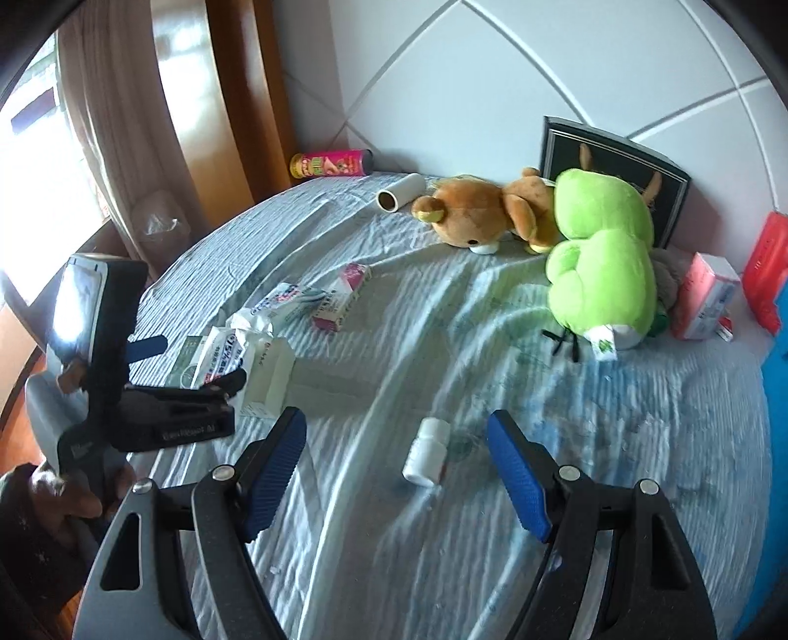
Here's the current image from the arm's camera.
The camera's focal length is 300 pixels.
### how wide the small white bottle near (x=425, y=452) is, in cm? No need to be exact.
About 3 centimeters, judging by the image.

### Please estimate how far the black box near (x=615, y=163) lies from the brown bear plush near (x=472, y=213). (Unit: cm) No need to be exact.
29 centimeters

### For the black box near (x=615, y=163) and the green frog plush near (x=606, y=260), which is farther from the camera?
The black box lies farther out.

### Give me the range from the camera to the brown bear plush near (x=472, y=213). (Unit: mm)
I'd estimate 333 millimeters.

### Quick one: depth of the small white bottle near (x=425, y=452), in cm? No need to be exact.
The small white bottle near (x=425, y=452) sits about 21 centimeters away.

